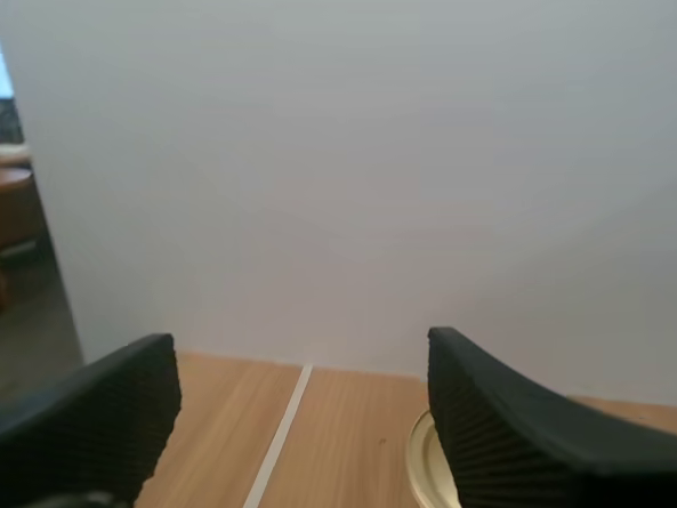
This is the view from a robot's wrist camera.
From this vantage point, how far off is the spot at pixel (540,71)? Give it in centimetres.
approximately 40.7 centimetres
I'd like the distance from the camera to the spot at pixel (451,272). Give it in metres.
approximately 0.498 metres
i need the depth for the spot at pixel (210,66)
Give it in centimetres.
approximately 46.5 centimetres
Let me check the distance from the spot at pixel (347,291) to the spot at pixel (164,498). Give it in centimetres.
approximately 27.3 centimetres
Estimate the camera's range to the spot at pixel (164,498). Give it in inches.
approximately 15.3 inches
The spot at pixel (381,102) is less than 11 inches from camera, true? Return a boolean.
false
